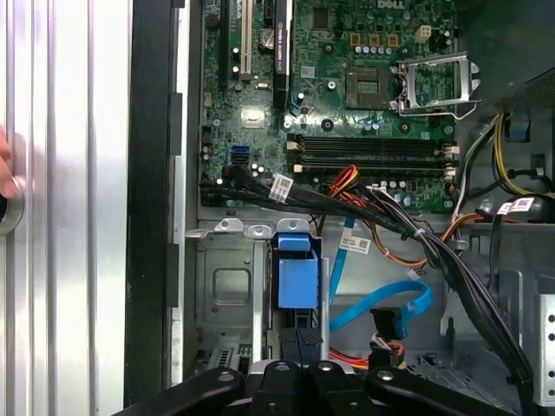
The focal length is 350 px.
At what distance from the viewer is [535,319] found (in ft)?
0.622

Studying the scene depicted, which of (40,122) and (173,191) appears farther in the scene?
(40,122)

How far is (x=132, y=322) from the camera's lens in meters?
0.165

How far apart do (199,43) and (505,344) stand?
34.6cm

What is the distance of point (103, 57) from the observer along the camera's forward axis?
34.4 cm

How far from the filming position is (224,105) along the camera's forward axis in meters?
0.328

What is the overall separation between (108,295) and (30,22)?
284 mm

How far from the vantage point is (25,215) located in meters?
0.339

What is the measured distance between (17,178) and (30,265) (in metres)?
0.087

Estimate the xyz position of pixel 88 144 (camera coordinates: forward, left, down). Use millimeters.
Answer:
(343, 187, -68)

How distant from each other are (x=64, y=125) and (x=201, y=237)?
0.829 feet

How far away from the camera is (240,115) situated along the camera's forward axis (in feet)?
1.077

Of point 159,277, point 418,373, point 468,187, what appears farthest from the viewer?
point 468,187

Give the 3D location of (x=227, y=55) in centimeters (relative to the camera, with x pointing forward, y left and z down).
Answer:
(32.0, 4.5, -14.6)

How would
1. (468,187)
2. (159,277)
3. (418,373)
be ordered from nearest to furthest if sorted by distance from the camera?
(159,277)
(418,373)
(468,187)

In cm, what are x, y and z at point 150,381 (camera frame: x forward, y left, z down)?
(16.5, 6.0, 8.2)

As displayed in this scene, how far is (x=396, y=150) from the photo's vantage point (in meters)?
0.324

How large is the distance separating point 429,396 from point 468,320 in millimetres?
226

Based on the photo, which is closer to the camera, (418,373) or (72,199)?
(418,373)

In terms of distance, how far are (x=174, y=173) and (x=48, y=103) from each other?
259 millimetres

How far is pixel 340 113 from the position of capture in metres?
0.332

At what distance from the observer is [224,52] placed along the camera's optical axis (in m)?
0.322

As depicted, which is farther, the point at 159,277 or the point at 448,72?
the point at 448,72
